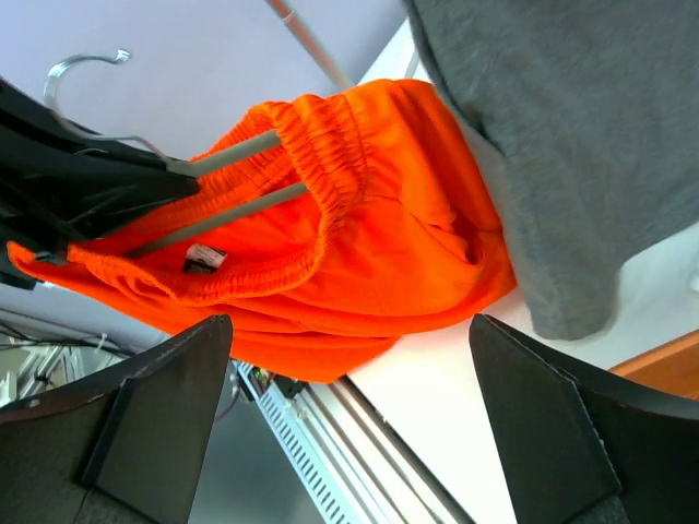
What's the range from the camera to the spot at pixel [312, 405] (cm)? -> approx. 60 cm
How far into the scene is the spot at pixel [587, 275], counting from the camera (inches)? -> approx. 13 in
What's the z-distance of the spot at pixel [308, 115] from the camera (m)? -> approx. 0.24 m
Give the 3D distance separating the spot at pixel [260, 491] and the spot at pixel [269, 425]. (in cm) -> approx. 9 cm
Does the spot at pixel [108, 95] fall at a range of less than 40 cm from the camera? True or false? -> false
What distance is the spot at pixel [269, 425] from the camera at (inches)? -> approx. 25 in
